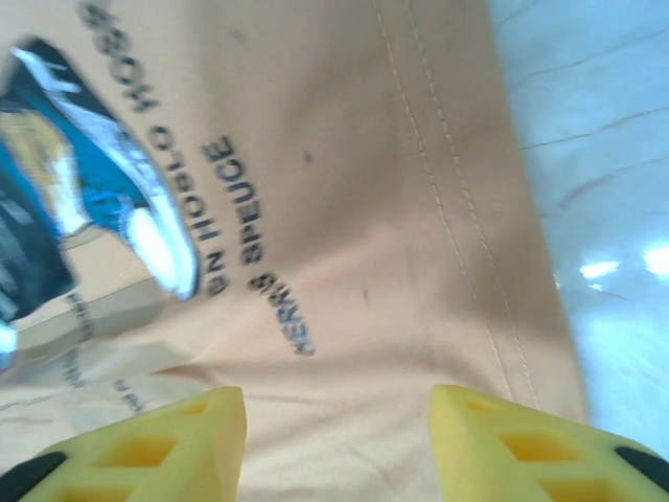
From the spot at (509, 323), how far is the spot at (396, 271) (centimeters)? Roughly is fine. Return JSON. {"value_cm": 3}
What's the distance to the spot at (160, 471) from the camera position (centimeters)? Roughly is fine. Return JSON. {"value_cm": 6}
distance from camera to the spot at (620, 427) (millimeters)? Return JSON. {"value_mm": 111}
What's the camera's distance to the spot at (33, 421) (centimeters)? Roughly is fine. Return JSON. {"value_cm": 20}
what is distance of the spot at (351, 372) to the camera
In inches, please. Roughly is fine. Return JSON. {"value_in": 5}
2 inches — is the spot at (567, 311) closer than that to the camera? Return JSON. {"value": false}
